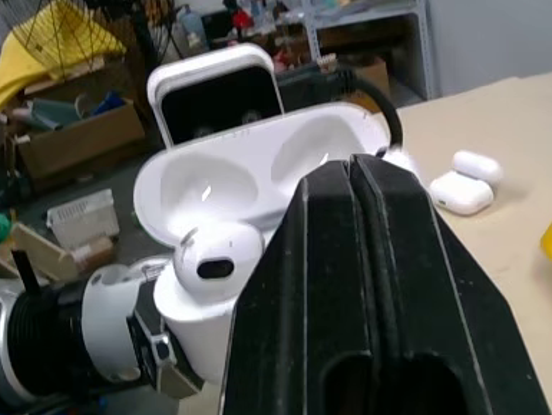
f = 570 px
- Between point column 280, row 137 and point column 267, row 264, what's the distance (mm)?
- ~61 millimeters
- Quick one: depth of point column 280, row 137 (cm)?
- It's roughly 12.6 centimeters from the lens.
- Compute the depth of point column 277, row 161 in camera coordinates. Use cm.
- The depth is 12.5 centimeters.
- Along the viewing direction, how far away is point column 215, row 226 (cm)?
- Estimated at 12.1 centimeters.
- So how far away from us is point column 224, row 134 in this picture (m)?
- I'd estimate 0.129 meters.
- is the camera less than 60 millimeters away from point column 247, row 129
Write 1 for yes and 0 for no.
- 0
